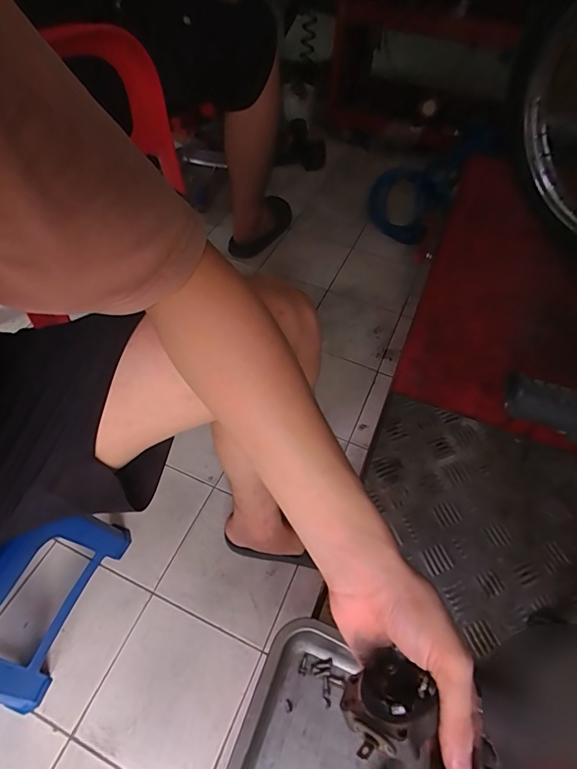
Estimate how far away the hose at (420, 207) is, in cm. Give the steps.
Edges: (422, 169), (386, 235)
True span ≈ 22.6 cm
Span in pixels = √((422 - 386)² + (235 - 169)²) = 75 px
Focal length ≈ 430 px
Depth = focal length · true span / span in pixels = 430 · 22.6 / 75 = 129.6 cm
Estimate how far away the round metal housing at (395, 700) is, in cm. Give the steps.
Edges: (396, 650), (396, 768)
True span ≈ 7.3 cm
Span in pixels = 768 - 650 = 118 px
Depth = focal length · true span / span in pixels = 430 · 7.3 / 118 = 26.6 cm
